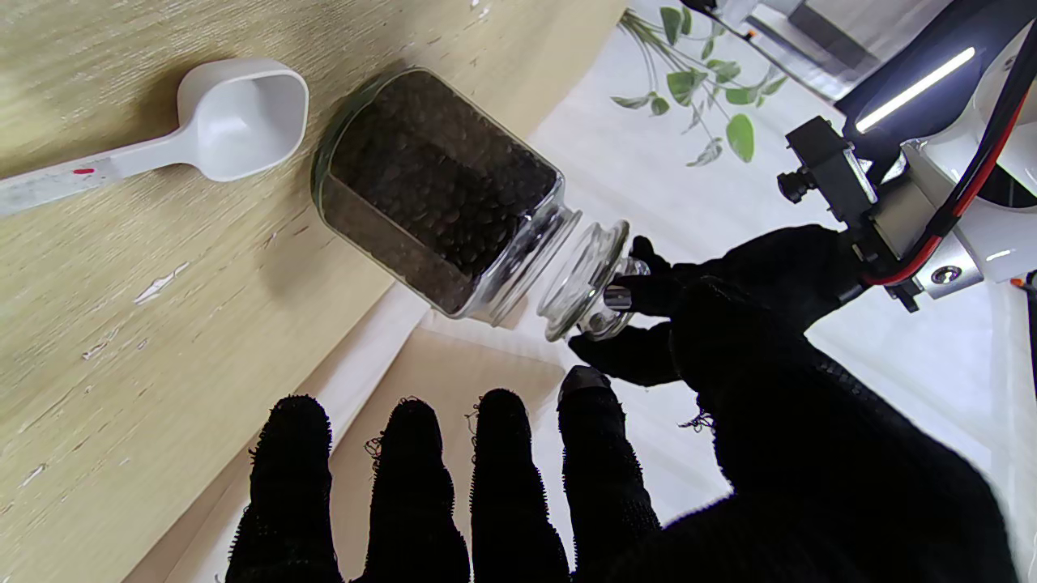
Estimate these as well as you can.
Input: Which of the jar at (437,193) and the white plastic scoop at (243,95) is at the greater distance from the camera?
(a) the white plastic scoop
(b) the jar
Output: b
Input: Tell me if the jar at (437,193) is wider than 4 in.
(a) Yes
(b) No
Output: a
